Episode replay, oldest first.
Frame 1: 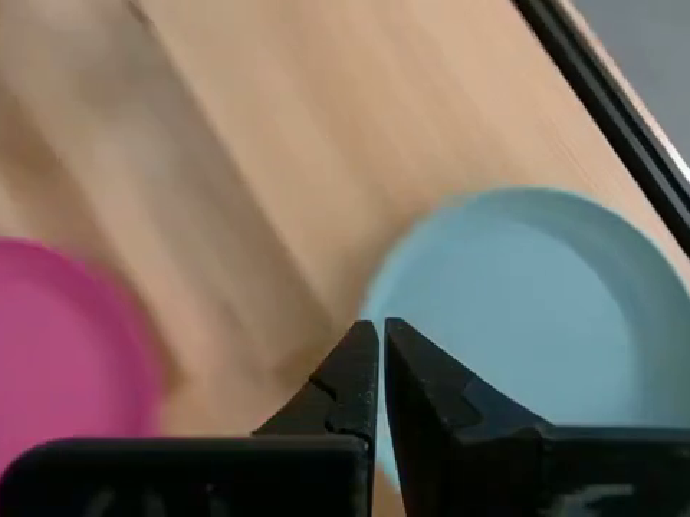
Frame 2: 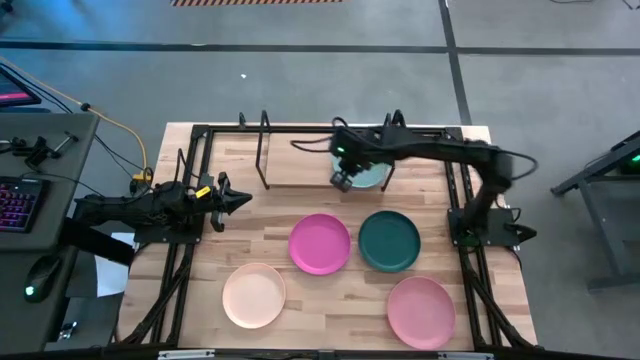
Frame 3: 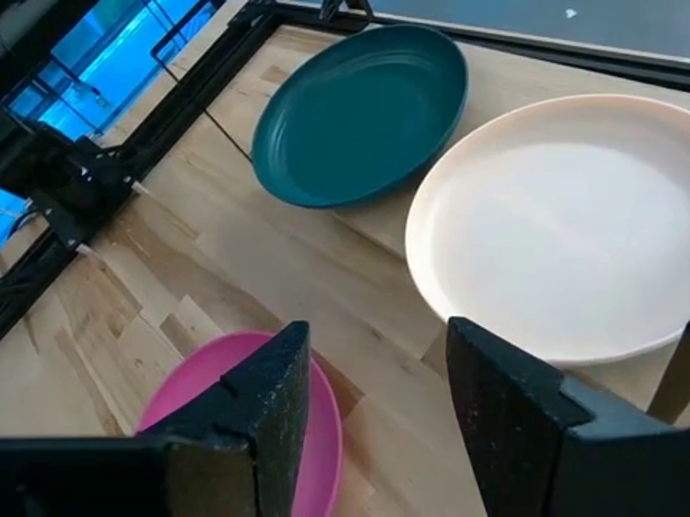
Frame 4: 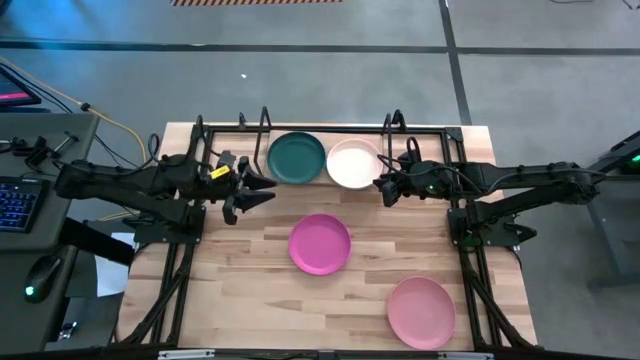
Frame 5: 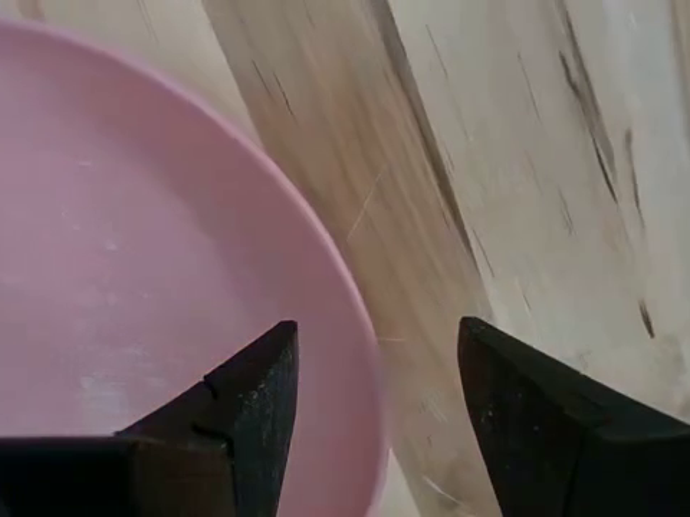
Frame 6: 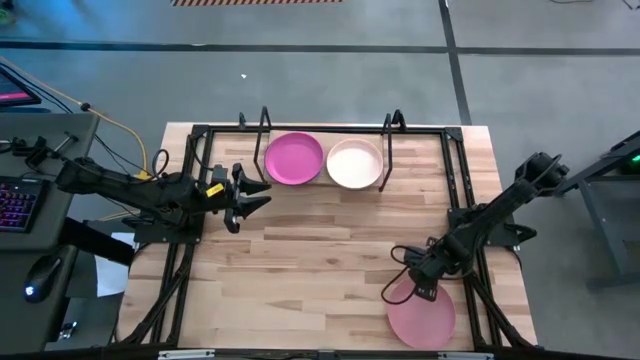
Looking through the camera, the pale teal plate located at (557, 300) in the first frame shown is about 25.3 cm away.
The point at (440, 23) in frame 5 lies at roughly 11.3 cm from the camera.
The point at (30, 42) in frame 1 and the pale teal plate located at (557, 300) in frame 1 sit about 36.3 cm from each other.
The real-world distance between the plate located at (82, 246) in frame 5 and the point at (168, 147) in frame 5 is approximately 4.4 cm.
